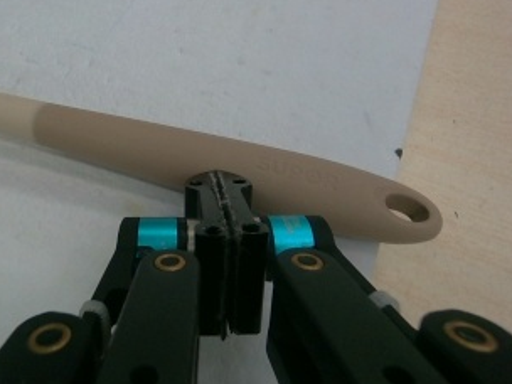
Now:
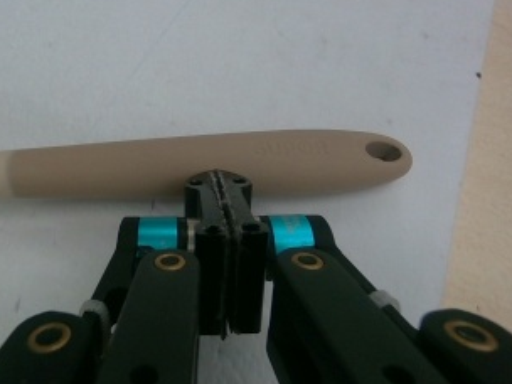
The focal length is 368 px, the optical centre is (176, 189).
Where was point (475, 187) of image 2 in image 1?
[446, 18]
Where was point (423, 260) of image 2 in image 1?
[401, 69]
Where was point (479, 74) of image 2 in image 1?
out of view
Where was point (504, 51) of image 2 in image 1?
out of view
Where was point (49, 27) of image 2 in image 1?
out of view
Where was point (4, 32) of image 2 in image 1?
out of view
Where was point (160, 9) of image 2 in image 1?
out of view
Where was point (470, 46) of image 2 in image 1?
out of view
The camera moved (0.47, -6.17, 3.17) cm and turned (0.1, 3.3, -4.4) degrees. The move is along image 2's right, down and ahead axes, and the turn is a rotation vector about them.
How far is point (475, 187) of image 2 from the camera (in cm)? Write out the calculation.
In image 1: (446, 18)
Lens distortion: small
Corrected for the turn = (446, 18) rotated by (-0.1, -3.3, 4.4) degrees = (426, 45)
Parallax in y = 45 - 187 = -142 px
Pixels from centre = 45 - 189 = -144 px
Depth = (focal length * move down - pixels from centre * move ahead) / parallax = (368 * (-6.17) - (-144) * 3.17) / (-142) = (-2270.56 - (-456.48)) / (-142) = -1814.08 / (-142) = 12.8 cm
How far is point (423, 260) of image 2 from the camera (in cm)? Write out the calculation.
In image 1: (401, 69)
Lens distortion: small
Corrected for the turn = (401, 69) rotated by (-0.1, -3.3, 4.4) degrees = (381, 90)
Parallax in y = 90 - 260 = -170 px
Pixels from centre = 90 - 189 = -99 px
Depth = (focal length * move down - pixels from centre * move ahead) / parallax = (368 * (-6.17) - (-99) * 3.17) / (-170) = (-2270.56 - (-313.83)) / (-170) = -1956.73 / (-170) = 11.5 cm
